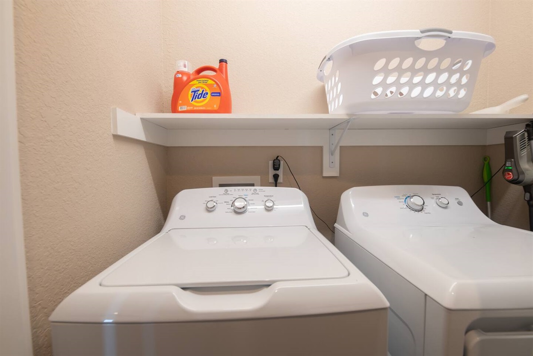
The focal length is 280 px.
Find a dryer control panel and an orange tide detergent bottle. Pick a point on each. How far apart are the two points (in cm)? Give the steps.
Dryer control panel: pixel (408, 205), depth ≈ 108.4 cm
Orange tide detergent bottle: pixel (201, 90), depth ≈ 112.3 cm
Gap across the image ≈ 93.7 cm
Depth gap = 112.3 - 108.4 = 3.9 cm
Total distance = sqrt(gap across the image^2 + depth gap^2) = sqrt(93.7^2 + 3.9^2) = 93.8 cm
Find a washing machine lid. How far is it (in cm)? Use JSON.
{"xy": [228, 258], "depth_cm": 73.4}
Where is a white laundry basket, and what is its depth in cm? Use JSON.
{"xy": [403, 71], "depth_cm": 96.6}
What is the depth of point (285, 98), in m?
1.36
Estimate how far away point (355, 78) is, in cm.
97.6
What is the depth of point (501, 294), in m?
0.62
